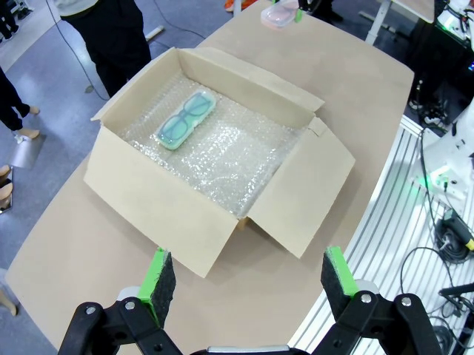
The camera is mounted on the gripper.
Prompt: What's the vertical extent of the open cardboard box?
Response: 3.9 inches

